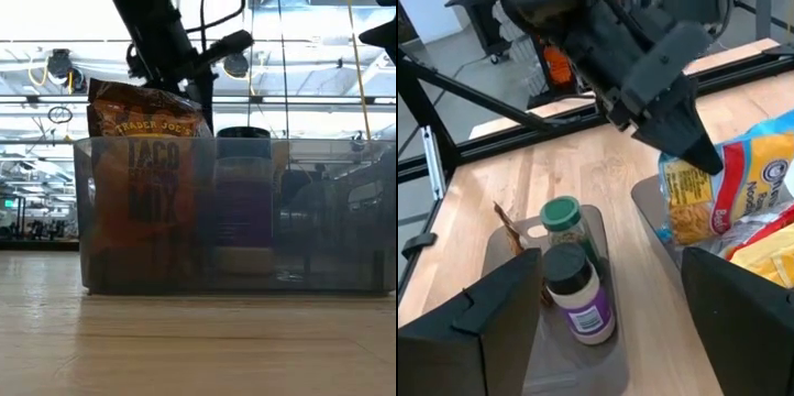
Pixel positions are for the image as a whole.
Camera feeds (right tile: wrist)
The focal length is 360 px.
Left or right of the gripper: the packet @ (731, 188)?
right
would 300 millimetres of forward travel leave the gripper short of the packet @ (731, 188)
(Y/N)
N
